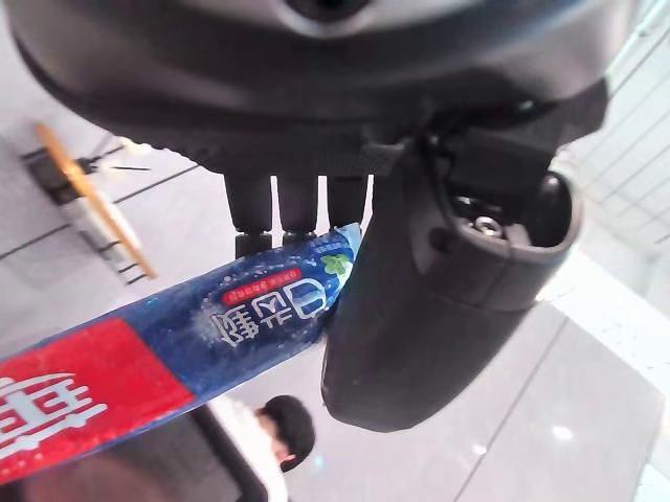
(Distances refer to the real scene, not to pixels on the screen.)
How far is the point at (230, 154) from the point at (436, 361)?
5.8 centimetres

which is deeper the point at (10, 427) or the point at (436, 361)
The point at (10, 427)

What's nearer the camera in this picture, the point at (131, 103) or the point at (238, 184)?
The point at (131, 103)

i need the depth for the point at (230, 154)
6.0 centimetres

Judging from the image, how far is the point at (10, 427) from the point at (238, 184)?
9.8 centimetres

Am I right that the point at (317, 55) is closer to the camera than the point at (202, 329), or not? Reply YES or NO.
YES

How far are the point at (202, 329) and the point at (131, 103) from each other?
6.7 centimetres

